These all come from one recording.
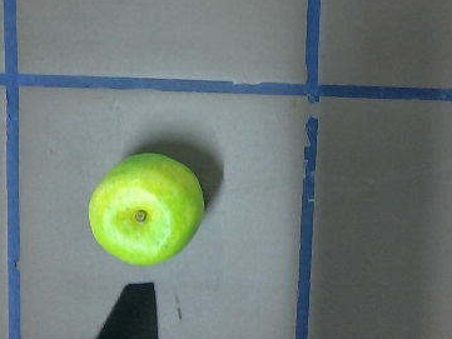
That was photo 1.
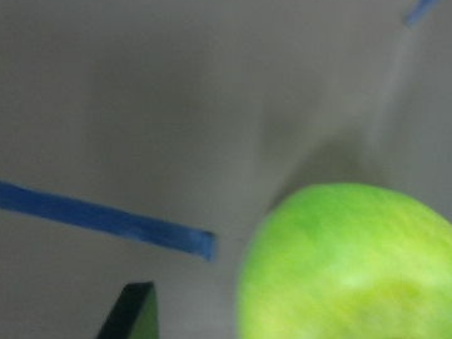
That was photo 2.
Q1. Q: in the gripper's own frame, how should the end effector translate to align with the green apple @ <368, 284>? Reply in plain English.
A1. The horizontal and vertical correction to target the green apple @ <368, 284> is 10 mm to the right and 3 mm up.

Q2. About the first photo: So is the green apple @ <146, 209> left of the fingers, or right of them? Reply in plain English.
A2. In the photo, the green apple @ <146, 209> is found to the left of the gripper.

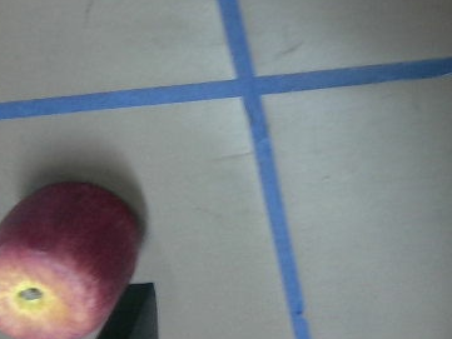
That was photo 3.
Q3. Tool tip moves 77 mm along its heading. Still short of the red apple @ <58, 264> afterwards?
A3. Yes

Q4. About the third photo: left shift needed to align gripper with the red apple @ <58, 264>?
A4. Yes

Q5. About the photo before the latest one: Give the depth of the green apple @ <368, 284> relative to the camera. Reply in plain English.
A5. The camera is separated from the green apple @ <368, 284> by 159 mm.

